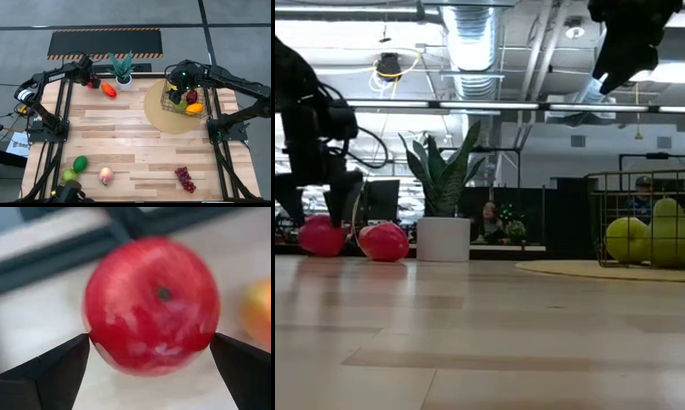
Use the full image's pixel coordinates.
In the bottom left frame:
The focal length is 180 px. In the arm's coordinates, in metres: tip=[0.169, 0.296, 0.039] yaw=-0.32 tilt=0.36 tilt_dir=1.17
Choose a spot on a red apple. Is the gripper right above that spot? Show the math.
Red apple: at (151, 305)
Going straight down, the gripper lands at: (150, 342)
Gap right in the image ≈ -0.002 m
Gap up in the image ≈ 0.022 m
Image right, in the arm's axes = (cos(yaw), sin(yaw)) = (cos(-0.32), sin(-0.32)) = (0.949, -0.315)
Image up, in the arm's axes = (-sin(yaw), cos(yaw)) = (0.315, 0.949)
Move = gap right · image right + gap up · image up = -0.002 · (0.949, -0.315) + 0.022 · (0.315, 0.949) = (0.005, 0.022) m
Target = tip + move = (0.169, 0.296) + (0.005, 0.022) = (0.174, 0.318) m
Length of the move = √(0.005² + 0.022²) = 0.023 m
Lined up (within 0.02 m)? 0.023 ≥ 0.02, so no
